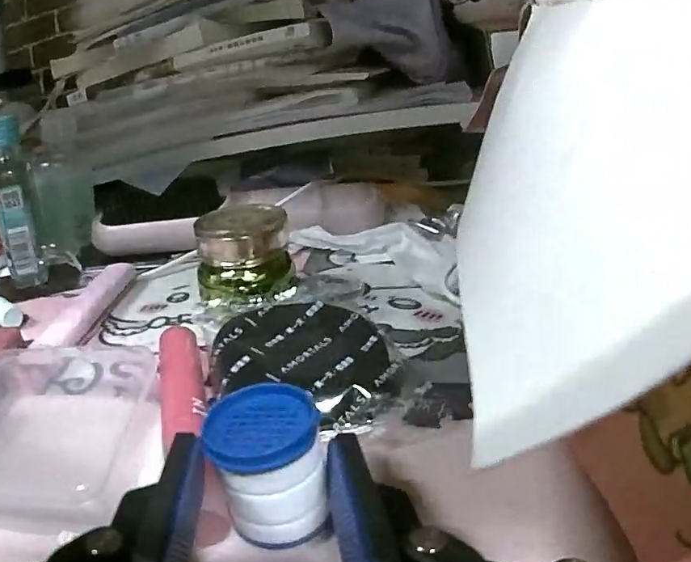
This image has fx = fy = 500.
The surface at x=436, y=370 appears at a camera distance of 195 mm.
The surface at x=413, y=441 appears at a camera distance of 159 mm.
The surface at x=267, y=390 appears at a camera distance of 123 mm.
